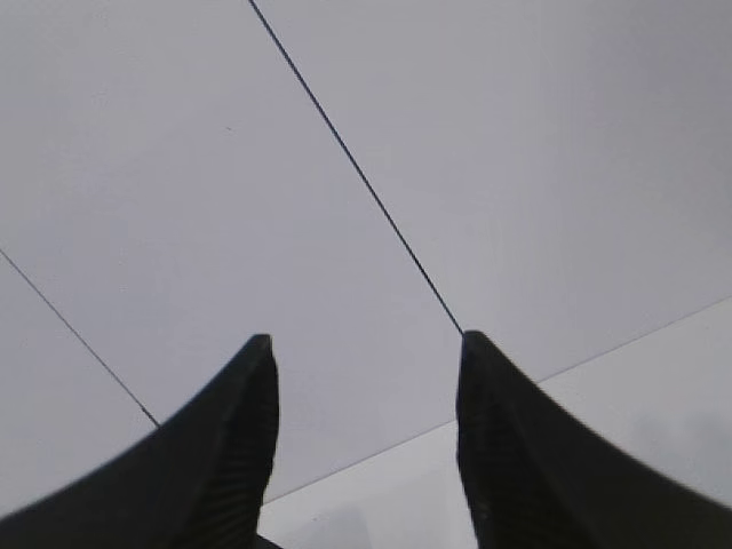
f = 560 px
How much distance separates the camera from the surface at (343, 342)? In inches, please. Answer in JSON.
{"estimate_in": 26.0}
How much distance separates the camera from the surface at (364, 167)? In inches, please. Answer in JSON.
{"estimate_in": 22.5}
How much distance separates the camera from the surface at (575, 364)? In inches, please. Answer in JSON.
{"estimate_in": 25.7}
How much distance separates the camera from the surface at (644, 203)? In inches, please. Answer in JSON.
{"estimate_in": 22.5}
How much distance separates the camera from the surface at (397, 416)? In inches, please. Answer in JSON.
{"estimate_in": 27.5}
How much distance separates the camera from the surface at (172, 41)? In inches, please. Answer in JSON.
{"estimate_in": 20.7}
